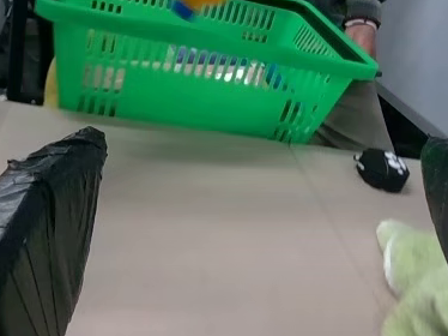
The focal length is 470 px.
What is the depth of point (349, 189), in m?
0.544
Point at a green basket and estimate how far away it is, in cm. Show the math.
Location: (212, 66)
Edge pixels: (55, 24), (347, 86)
Apparent span = sqrt((347 - 55)^2 + (86 - 24)^2) = 299 px
Physical span: about 34.6 cm
Distance from the camera = focal length * physical span / apparent span = 470 * 34.6 / 299 = 54.4 cm
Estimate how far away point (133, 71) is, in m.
0.526
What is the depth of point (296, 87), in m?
0.574
